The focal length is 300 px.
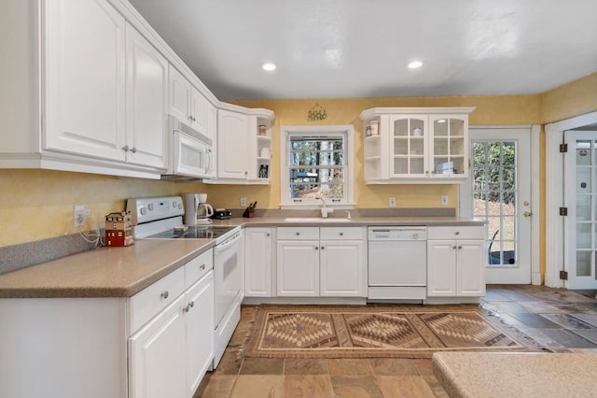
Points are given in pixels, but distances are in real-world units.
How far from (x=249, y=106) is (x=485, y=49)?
2.47m

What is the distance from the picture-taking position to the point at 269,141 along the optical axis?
12.1ft

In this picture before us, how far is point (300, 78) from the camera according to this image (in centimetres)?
310

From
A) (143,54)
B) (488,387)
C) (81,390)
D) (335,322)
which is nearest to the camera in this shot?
(488,387)

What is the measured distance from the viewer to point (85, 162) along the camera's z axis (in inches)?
50.9

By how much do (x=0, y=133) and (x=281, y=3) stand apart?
1.63 meters

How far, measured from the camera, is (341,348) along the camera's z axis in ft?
7.59

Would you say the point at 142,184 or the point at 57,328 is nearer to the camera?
the point at 57,328

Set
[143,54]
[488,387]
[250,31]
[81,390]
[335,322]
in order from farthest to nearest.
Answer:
[335,322], [250,31], [143,54], [81,390], [488,387]

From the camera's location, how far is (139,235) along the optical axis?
7.09 ft

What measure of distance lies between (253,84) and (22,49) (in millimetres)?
2371

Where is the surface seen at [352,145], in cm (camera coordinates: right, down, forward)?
(65, -65, 369)

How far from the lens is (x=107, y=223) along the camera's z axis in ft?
5.92

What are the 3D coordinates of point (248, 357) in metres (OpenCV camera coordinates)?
(-0.36, 1.15, 2.21)

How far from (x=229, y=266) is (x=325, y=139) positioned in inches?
82.3

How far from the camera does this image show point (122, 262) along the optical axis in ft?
4.52

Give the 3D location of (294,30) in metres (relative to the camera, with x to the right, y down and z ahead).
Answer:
(-0.03, -1.24, 2.23)

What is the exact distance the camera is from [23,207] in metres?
1.36

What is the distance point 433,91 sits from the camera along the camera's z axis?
3508mm

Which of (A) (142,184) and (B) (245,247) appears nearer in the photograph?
(A) (142,184)

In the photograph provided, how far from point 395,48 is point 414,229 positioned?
171 centimetres

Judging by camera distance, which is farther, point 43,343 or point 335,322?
point 335,322

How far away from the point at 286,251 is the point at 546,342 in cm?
228
